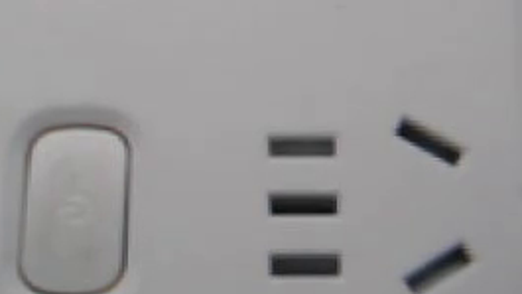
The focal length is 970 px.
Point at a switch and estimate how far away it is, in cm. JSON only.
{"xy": [79, 166], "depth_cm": 10.9}
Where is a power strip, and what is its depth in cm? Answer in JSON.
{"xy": [255, 257], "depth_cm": 10.5}
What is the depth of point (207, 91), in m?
0.112
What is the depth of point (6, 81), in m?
0.113
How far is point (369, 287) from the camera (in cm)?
10.4
